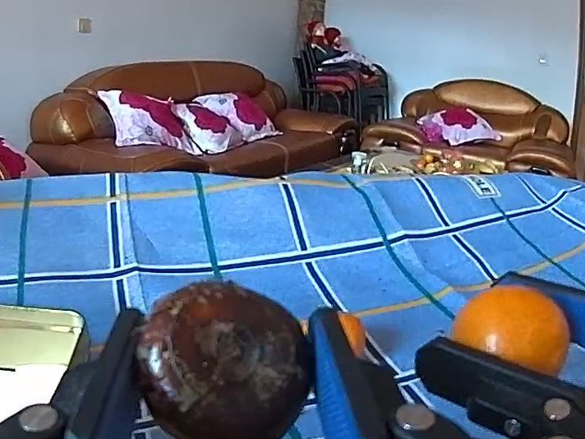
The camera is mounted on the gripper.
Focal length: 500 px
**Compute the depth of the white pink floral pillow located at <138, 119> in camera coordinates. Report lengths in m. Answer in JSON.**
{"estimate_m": 2.492}

